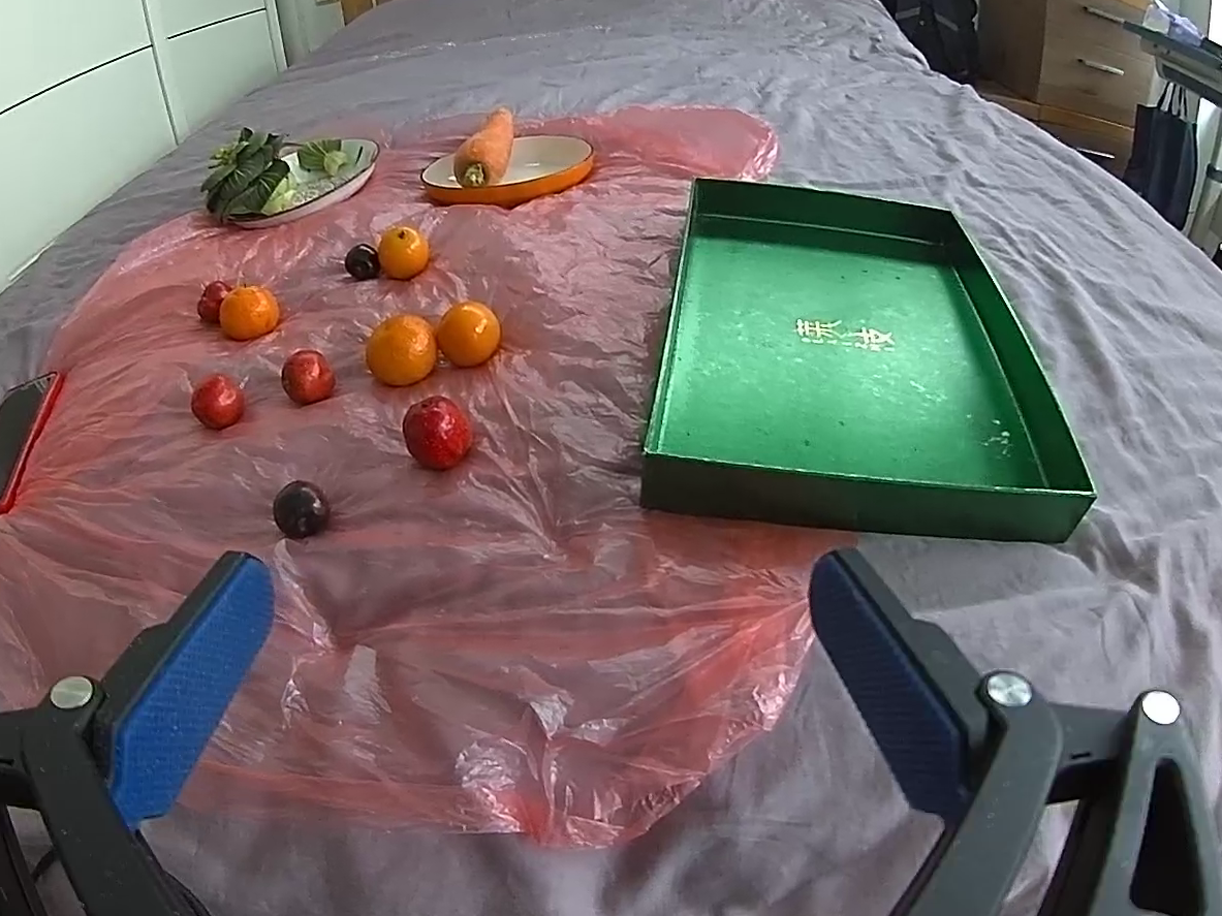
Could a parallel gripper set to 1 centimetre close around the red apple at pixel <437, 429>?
no
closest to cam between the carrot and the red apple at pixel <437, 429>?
the red apple
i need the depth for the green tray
~33.1 centimetres
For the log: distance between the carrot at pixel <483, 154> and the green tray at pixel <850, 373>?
~38.2 centimetres
